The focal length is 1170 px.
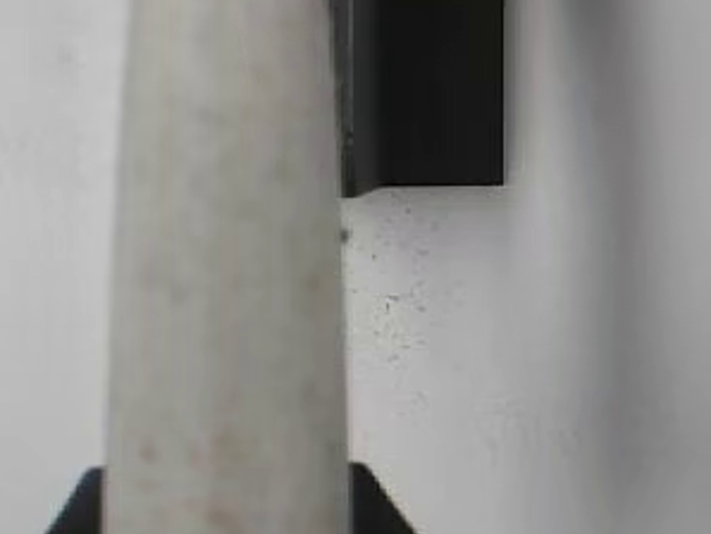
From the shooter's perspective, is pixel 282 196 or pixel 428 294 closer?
pixel 282 196

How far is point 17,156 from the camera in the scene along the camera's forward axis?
0.312 meters

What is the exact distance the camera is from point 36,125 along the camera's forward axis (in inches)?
12.23

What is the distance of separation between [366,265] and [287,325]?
0.221 meters

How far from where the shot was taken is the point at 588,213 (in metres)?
0.304

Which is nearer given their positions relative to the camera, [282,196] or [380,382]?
[282,196]

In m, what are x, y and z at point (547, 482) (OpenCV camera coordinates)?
(0.050, 0.056, 0.311)

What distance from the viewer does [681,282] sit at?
30.4 cm

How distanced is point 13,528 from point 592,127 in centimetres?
19.0

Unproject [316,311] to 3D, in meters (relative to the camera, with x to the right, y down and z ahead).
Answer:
(-0.003, 0.003, 0.090)

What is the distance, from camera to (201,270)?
0.283ft

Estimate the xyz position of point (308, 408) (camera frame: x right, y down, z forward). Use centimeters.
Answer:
(-0.4, 1.1, 8.8)

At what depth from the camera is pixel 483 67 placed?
29.9 cm

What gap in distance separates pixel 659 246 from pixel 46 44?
6.59 inches

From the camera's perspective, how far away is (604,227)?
0.304m

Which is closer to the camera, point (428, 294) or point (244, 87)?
point (244, 87)

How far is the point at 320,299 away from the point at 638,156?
22.6 centimetres

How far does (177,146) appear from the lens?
8.8cm

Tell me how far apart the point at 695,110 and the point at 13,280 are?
0.182 meters

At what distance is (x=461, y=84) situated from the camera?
0.981ft
